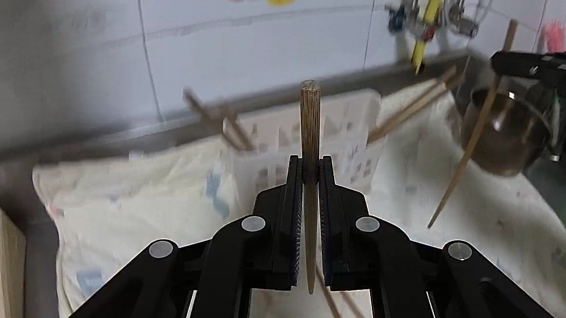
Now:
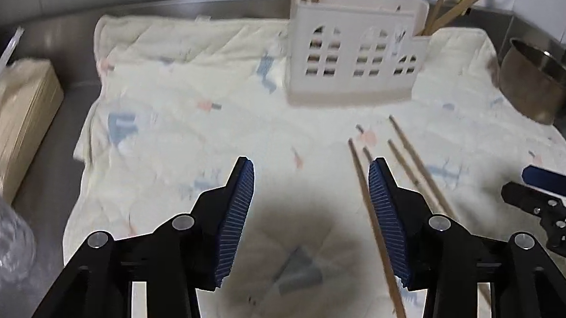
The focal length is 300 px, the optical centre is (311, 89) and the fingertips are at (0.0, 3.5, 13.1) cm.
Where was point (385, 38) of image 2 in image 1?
[337, 159]
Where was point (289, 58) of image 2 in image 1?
[235, 176]
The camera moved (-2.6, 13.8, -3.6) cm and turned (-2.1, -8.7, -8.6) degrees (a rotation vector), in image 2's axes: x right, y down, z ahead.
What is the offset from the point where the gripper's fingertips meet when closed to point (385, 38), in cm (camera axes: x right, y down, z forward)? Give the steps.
Match in image 1: (337, 159)
Lens distortion: small
Corrected for the turn = (337, 159) rotated by (2.1, 8.7, 8.6) degrees = (373, 156)
Shift in y = 156 - 38 = 118 px
Pixels from centre = 156 - 89 = 67 px
Depth = (focal length * move down - pixels from centre * move ahead) / shift = (300 * 13.8 - 67 * (-3.6)) / 118 = (4140 - (-241.2)) / 118 = 4381.2 / 118 = 37.1 cm
Right of the camera ≈ 9.5 cm
Down from the camera ≈ -6.6 cm
Offset = (right, down, depth) - fingertips = (9.5, -6.6, 37.1) - (0.0, 3.5, 13.1) = (9.5, -10.1, 24.0) cm
Between the fingers? no
